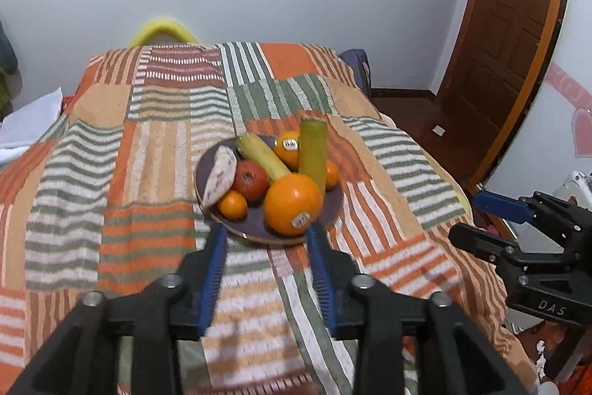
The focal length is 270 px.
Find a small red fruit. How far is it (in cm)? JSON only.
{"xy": [251, 181], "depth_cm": 30.5}
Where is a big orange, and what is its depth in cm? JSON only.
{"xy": [293, 202], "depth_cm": 26.2}
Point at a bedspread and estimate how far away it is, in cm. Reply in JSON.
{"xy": [98, 206], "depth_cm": 28.0}
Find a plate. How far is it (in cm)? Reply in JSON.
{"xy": [251, 228], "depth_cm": 29.1}
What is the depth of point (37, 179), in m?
0.270
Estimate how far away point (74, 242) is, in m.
0.236
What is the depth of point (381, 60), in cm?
168.6
